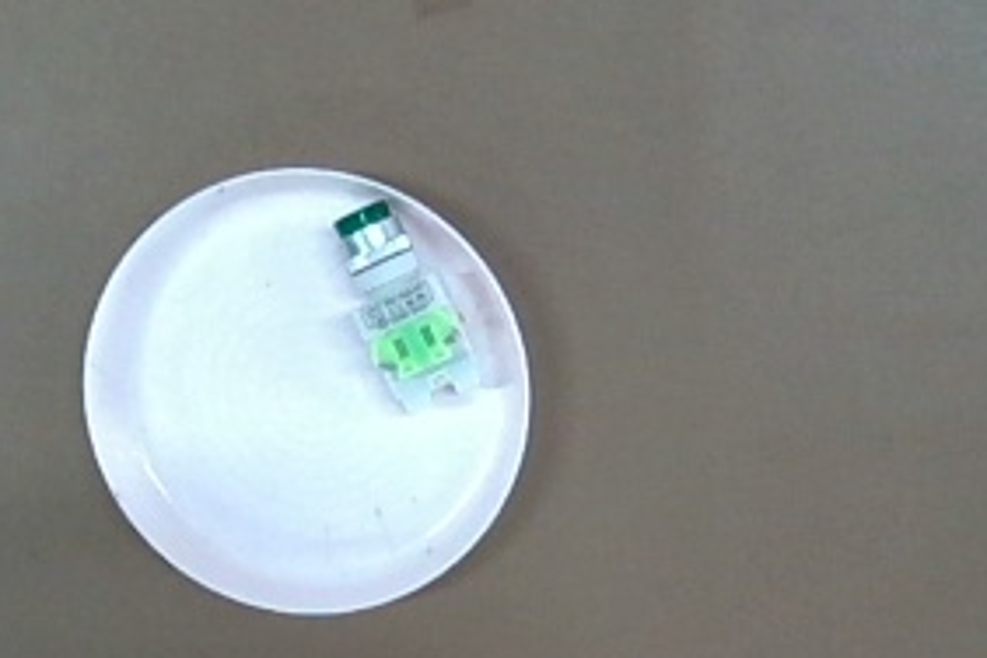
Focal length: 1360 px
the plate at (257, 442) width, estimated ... 19 centimeters
